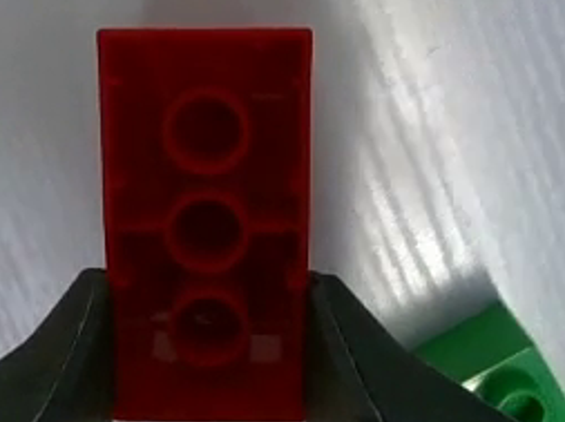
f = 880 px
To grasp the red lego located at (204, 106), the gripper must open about 3 cm.
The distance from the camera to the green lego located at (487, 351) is 15 cm.
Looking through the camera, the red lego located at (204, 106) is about 13 cm away.
